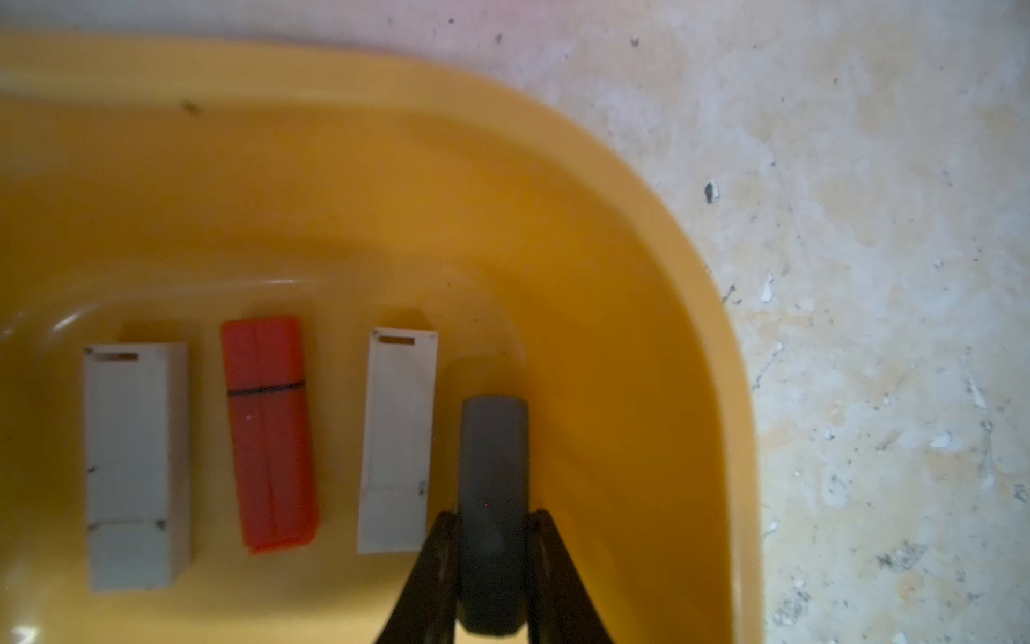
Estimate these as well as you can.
The Euclidean distance from the white drive near x=133, y=463 to the orange drive near x=270, y=435 measures 30 mm.
At its longest, the white drive near x=133, y=463 measures roughly 55 mm.
A ruler laid along the orange drive near x=270, y=435 would read about 55 mm.
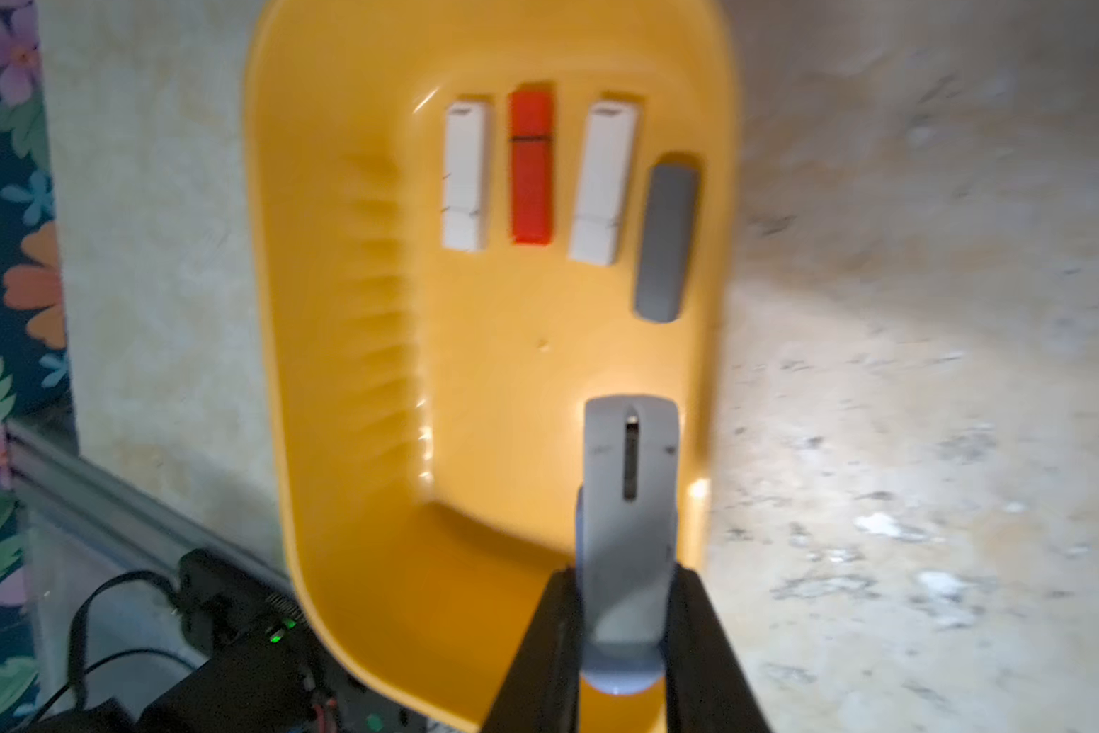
At its longest, the grey usb flash drive near x=629, y=492 measures roughly 51 mm.
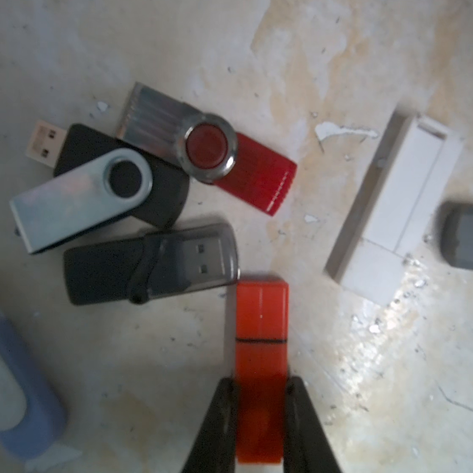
At its longest, the translucent cap near x=153, y=265 measures roughly 24 mm.
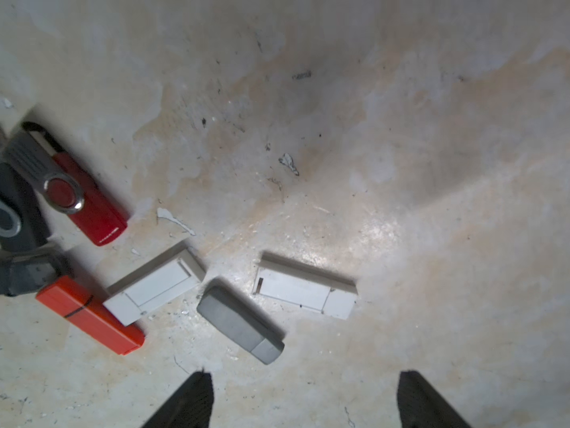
At its longest, the grey flash drive near x=239, y=319 measures roughly 56 mm.
